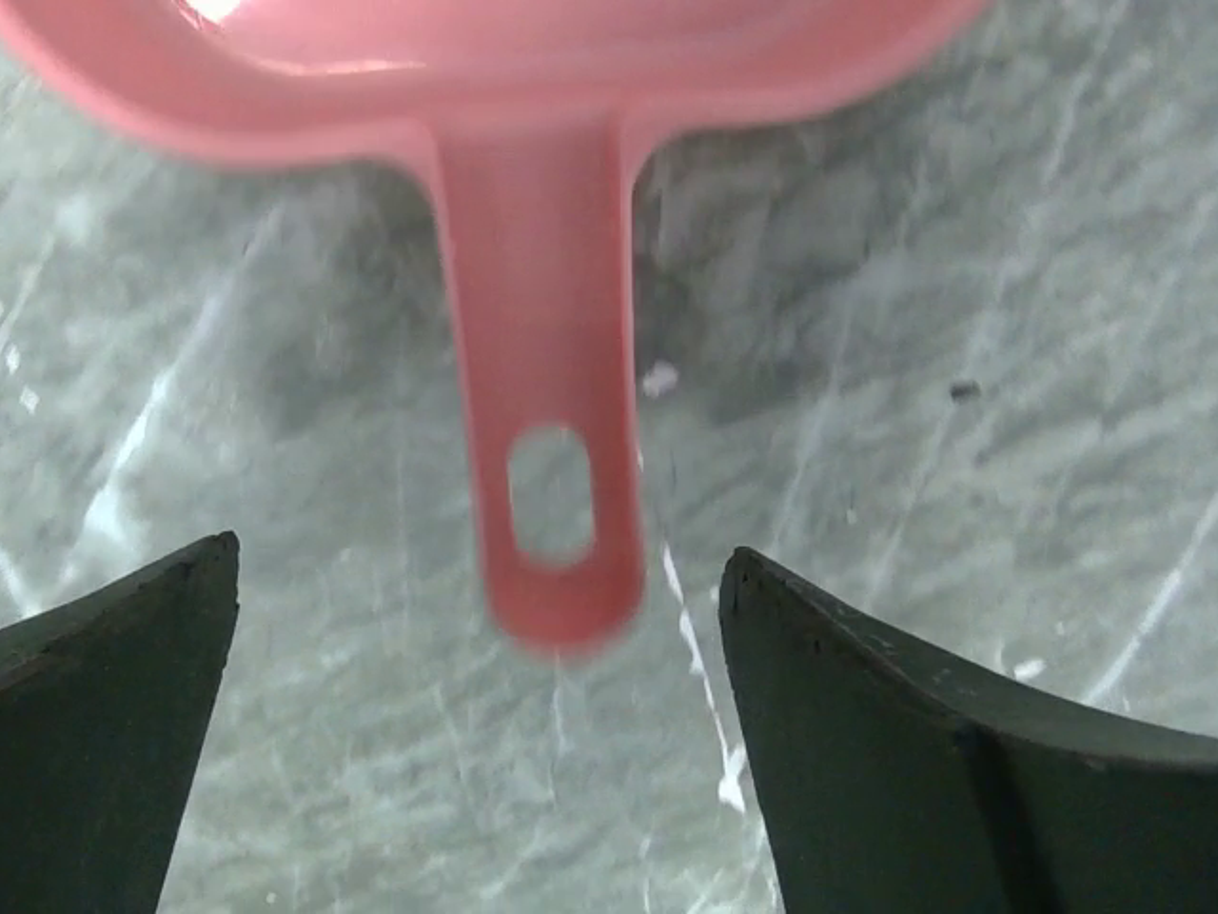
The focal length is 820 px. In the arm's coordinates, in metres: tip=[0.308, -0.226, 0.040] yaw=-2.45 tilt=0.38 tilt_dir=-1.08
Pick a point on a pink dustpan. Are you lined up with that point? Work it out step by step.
Pink dustpan: pixel (370, 84)
Spot straight below the gripper: (472, 473)
Error right in the image ≈ -0.016 m
Error up in the image ≈ 0.077 m
Image right, in the arm's axes = (cos(yaw), sin(yaw)) = (cos(-2.45), sin(-2.45)) = (-0.770, -0.638)
Image up, in the arm's axes = (-sin(yaw), cos(yaw)) = (0.638, -0.770)
Move = error right · image right + error up · image up = -0.016 · (-0.770, -0.638) + 0.077 · (0.638, -0.770) = (0.061, -0.049) m
New position = tip + move = (0.308, -0.226) + (0.061, -0.049) = (0.369, -0.275) m
Length of the move = √(0.061² + (-0.049)²) = 0.078 m
Lined up (within 0.02 m)? 0.078 ≥ 0.02, so no
